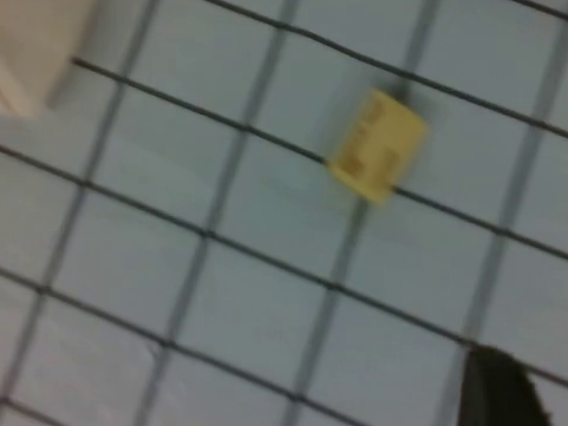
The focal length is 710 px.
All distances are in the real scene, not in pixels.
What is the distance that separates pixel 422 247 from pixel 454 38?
0.08 metres

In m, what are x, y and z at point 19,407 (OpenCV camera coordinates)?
(-0.105, 0.078, 0.288)

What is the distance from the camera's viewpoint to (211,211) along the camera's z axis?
11.27 inches

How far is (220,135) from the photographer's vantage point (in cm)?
28.9

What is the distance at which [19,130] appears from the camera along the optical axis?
0.29m

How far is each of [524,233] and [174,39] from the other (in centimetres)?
16.0

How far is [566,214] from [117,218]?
175 mm

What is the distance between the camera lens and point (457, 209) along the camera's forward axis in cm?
27.9

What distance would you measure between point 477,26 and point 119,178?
6.10 inches

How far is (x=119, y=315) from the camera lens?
0.28m

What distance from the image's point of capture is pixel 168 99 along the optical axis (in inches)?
11.46

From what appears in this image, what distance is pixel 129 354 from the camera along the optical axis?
0.28m

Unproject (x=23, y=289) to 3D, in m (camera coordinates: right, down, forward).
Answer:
(-0.103, 0.030, 0.286)

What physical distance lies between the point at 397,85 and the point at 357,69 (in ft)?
0.06

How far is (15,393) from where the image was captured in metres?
0.29

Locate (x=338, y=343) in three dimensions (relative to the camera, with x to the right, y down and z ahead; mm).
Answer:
(21, 51, 279)

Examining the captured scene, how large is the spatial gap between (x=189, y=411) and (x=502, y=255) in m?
0.14

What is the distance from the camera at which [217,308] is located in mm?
282
